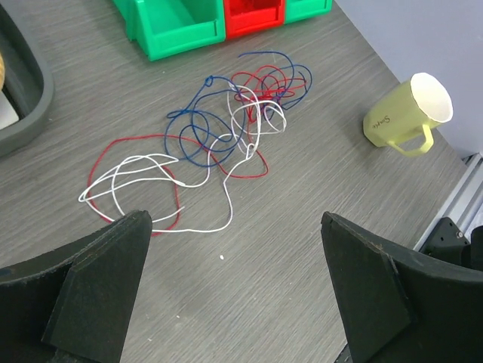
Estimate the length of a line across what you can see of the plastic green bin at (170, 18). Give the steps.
Real size ≈ 13.2 cm
Edge pixels: (127, 30), (225, 30)
Size in the image = 225 − 127 = 98 px
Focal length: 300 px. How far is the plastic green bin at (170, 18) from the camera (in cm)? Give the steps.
Depth = focal length × real size / size in the image = 300 × 13.2 / 98 = 40.4 cm
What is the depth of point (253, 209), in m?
0.390
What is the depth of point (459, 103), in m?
0.584
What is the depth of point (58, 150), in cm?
32.6
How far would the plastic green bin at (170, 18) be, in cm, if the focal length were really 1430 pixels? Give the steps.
Depth = focal length × real size / size in the image = 1430 × 13.2 / 98 = 192.6 cm
